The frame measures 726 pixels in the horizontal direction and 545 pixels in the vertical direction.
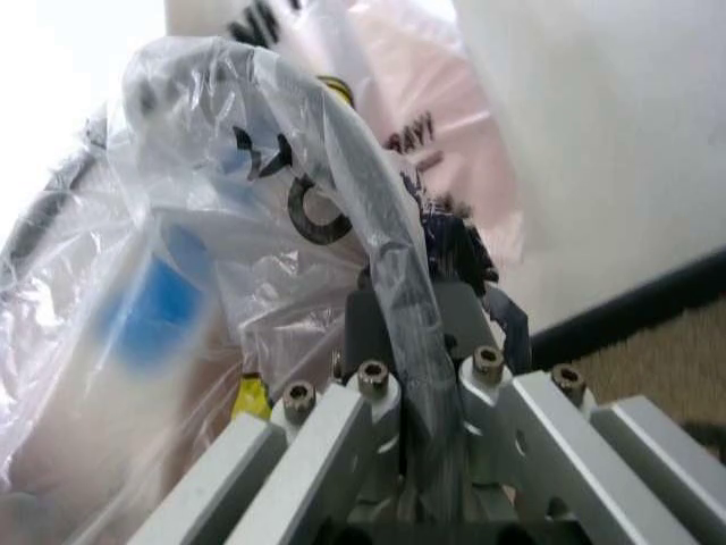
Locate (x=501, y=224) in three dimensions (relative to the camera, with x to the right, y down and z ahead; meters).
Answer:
(0.125, -0.034, 0.326)

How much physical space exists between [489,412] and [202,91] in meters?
0.119

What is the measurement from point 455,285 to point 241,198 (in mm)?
85

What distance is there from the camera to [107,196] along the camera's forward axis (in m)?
0.160

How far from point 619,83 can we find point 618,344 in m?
0.234

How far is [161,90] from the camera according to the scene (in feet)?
0.421

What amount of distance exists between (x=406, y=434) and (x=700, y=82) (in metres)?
0.401

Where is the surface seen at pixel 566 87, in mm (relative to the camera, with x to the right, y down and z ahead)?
(190, -129, 337)

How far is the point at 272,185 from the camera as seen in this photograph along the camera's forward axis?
139 mm

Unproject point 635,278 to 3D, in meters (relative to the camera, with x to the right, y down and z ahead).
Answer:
(0.308, 0.004, 0.407)

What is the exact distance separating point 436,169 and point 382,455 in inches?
11.00

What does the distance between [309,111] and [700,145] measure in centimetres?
41.3

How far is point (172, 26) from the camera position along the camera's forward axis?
311 mm

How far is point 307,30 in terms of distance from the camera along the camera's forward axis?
0.315m

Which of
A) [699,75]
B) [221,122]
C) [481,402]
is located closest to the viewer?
[481,402]

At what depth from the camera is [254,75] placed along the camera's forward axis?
0.390 ft

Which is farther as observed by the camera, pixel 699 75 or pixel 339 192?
pixel 699 75

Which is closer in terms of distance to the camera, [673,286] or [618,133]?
[618,133]

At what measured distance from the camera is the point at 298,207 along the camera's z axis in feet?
0.455

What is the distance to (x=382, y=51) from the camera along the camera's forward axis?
0.301 m

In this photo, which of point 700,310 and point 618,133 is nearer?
point 618,133

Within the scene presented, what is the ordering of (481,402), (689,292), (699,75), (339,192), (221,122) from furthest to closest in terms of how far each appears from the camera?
(689,292) → (699,75) → (221,122) → (339,192) → (481,402)

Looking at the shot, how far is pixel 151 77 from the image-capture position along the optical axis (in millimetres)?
127
